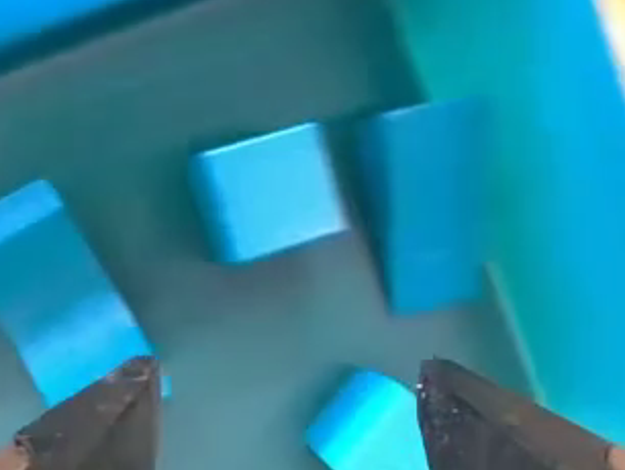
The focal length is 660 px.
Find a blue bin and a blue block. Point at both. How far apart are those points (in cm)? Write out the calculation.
Blue bin: pixel (117, 35), depth ≈ 18.6 cm
Blue block: pixel (262, 178), depth ≈ 16.7 cm
Gap in the image plane ≈ 5.9 cm
Depth gap = 18.6 - 16.7 = 1.9 cm
Distance = √(gap in the image plane² + depth gap²) = √(5.9² + 1.9²) = 6.2 cm
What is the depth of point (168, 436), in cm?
19.6
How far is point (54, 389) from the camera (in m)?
0.16
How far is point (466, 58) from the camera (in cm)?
18.8
